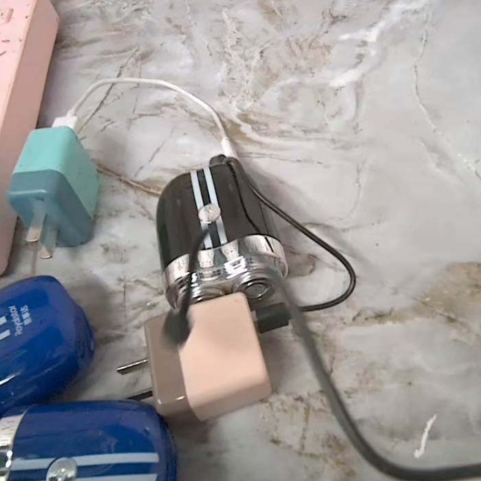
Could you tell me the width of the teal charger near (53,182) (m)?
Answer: 0.049 m.
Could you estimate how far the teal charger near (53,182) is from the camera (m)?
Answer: 0.224 m.
